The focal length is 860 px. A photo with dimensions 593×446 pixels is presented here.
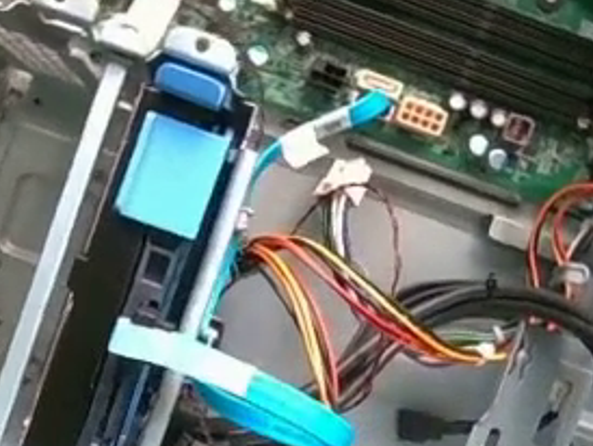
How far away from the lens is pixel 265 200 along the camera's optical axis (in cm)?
36.3

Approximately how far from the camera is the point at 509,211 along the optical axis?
1.215 ft

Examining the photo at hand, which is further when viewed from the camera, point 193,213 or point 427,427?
point 427,427

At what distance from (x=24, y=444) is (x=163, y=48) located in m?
0.104

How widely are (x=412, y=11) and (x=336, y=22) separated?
0.031 metres

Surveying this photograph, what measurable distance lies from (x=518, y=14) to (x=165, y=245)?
0.208 meters

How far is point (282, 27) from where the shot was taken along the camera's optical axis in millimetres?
349

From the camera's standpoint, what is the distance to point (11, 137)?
1.161 feet

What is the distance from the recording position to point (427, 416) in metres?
0.370

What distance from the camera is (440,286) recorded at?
32.8 centimetres

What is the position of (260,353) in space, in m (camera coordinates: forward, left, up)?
(0.366, 0.016, -0.056)

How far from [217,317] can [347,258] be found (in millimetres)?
63

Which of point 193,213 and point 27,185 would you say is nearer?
point 193,213

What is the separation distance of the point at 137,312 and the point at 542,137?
214 mm

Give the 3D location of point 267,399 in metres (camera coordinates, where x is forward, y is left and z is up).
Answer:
(0.201, 0.007, -0.042)

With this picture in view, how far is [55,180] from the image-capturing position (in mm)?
357

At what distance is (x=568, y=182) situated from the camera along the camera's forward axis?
362 mm

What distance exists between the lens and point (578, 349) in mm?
319

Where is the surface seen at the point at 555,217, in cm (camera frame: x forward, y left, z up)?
(34.8, -10.3, 0.2)

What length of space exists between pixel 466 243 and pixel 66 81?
181mm
